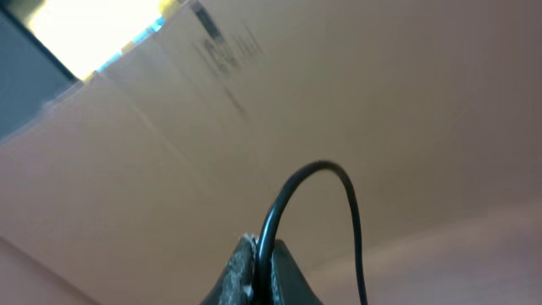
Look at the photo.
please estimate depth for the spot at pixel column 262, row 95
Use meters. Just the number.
0.546
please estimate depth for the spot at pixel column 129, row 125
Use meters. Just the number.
0.602
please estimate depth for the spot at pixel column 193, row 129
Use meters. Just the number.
0.595
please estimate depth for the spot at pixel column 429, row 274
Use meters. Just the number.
0.642
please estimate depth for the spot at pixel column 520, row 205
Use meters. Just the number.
0.647
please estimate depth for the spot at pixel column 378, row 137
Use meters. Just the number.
0.579
